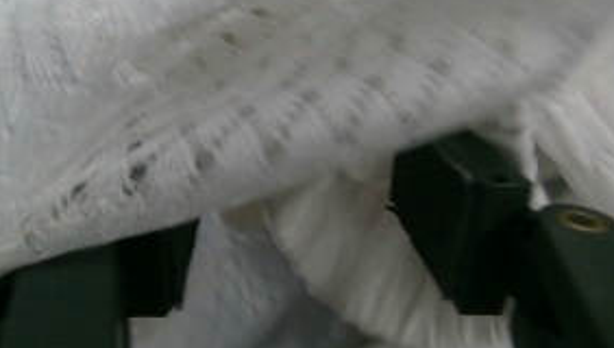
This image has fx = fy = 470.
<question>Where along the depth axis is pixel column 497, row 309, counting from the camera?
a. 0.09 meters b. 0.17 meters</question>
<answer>a</answer>
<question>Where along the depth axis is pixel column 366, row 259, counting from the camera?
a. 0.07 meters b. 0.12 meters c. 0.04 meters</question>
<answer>b</answer>
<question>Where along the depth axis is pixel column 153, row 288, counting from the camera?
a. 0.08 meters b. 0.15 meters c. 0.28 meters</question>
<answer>a</answer>
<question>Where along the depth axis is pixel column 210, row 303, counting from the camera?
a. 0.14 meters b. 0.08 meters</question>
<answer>a</answer>
